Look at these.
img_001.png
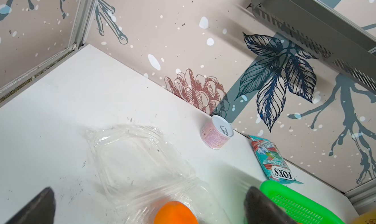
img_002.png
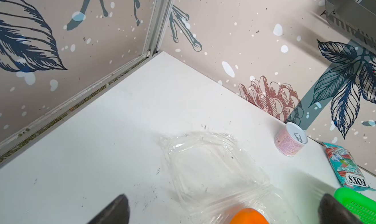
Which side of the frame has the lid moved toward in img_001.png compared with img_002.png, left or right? left
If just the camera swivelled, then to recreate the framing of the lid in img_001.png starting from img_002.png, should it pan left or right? right
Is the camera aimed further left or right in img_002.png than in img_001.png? left
